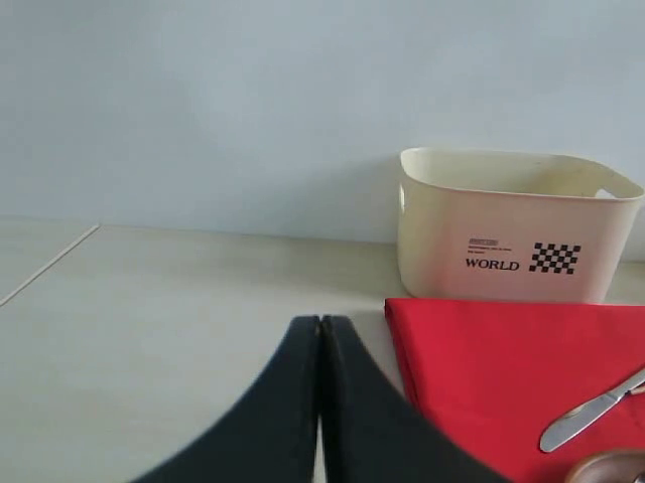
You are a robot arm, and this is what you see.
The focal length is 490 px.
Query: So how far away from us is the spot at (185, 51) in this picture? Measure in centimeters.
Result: Approx. 60.3 cm.
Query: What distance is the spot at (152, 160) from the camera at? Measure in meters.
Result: Approx. 0.665 m.
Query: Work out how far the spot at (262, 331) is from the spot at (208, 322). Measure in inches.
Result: Approx. 2.3 in.
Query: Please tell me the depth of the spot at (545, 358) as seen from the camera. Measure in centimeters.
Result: Approx. 43.8 cm.
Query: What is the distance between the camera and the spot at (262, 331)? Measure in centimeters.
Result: Approx. 49.0 cm.
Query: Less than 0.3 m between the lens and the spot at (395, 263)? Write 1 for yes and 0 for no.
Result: 0
